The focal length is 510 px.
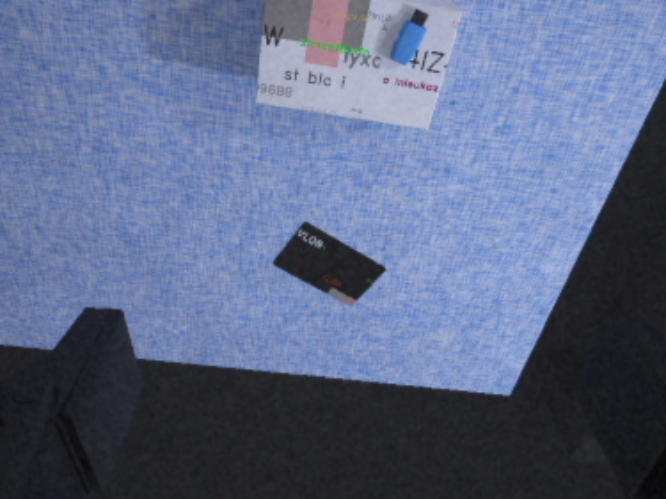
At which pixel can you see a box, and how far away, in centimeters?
[350, 48], 30.0 centimeters

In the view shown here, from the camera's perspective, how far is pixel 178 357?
1.703 feet

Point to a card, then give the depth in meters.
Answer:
[329, 265], 0.449 meters

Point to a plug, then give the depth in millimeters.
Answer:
(409, 38), 290 millimeters

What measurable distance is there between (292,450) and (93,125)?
6.602ft

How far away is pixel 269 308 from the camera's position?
1.573ft

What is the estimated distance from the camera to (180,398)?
197.6cm

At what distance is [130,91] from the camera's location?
0.361m

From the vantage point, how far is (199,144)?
0.385 metres

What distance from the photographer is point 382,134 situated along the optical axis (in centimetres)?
38.0

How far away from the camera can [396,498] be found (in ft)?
7.730

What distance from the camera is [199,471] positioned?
2259 mm

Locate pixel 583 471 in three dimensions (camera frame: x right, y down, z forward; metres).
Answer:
(1.046, 0.930, 2.214)

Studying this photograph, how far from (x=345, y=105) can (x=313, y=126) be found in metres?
0.062

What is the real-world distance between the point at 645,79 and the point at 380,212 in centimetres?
20.2

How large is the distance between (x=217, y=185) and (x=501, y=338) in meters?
0.302

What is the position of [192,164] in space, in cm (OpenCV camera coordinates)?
(-10.9, -6.6, 39.4)
